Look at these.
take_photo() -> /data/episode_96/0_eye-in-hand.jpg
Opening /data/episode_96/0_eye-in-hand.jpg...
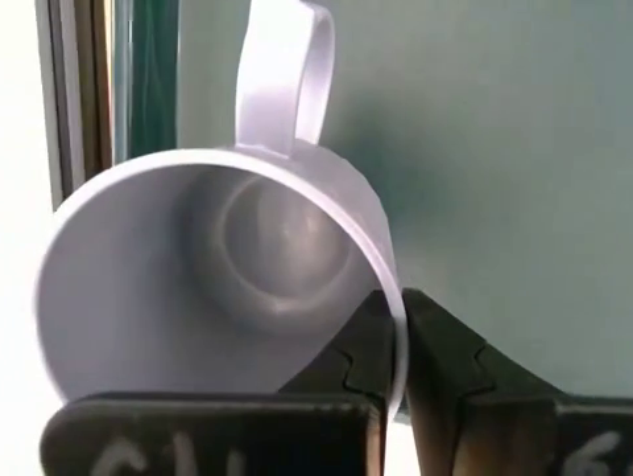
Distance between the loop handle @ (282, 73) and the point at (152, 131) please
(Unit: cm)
14.3 centimeters.

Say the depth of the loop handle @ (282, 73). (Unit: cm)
9.3 centimeters.

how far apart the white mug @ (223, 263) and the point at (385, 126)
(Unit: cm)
10.4 centimeters.

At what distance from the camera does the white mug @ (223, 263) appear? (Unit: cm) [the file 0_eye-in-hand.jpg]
14.8 centimeters.

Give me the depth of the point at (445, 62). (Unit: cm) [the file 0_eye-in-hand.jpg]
19.0 centimeters.

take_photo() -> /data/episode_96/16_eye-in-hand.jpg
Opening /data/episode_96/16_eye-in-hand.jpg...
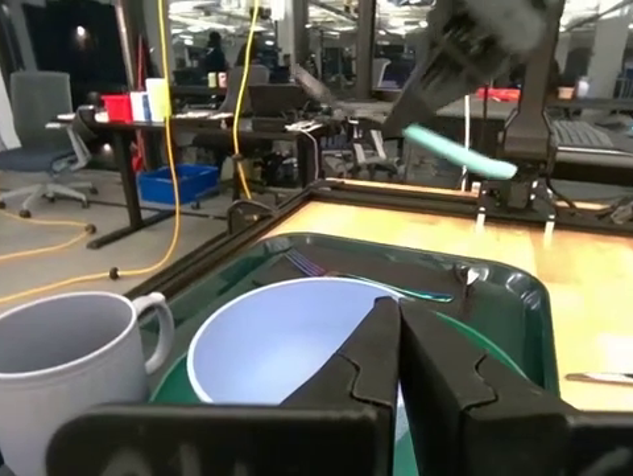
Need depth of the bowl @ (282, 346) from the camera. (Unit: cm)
32.0 centimeters.

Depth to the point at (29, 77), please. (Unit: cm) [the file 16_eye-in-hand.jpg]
293.3 centimeters.

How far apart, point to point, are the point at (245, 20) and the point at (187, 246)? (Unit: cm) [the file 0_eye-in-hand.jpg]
12.4 centimeters.

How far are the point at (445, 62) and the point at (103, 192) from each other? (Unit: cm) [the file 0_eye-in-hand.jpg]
16.0 centimeters.

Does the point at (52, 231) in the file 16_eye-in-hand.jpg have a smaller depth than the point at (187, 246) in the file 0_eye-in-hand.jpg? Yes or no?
No.

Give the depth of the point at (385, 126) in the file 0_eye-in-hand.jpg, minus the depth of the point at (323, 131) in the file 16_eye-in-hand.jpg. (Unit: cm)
-197.1 centimeters.

